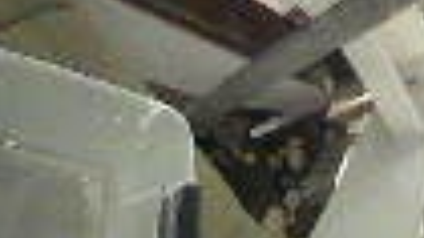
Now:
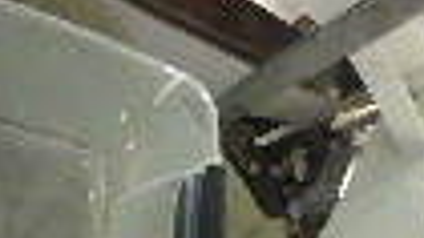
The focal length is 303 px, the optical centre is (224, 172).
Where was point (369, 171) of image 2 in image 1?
[363, 161]
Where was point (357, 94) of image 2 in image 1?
[351, 86]
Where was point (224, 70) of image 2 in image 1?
[218, 65]
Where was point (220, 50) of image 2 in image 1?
[214, 44]
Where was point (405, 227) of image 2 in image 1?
[400, 217]
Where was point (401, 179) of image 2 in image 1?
[395, 168]
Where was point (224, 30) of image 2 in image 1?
[218, 23]
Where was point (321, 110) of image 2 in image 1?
[315, 101]
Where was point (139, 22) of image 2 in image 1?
[136, 20]
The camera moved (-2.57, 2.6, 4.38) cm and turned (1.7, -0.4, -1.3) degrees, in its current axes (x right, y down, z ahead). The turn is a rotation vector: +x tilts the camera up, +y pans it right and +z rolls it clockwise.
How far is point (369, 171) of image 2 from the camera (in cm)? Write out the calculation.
Same point in image 1: (363, 161)
Lens distortion: too large to triangulate
Estimated depth ~ 468.6 cm
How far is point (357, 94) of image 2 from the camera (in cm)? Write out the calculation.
Same point in image 1: (351, 86)
Lens distortion: too large to triangulate
Estimated depth ~ 568.1 cm
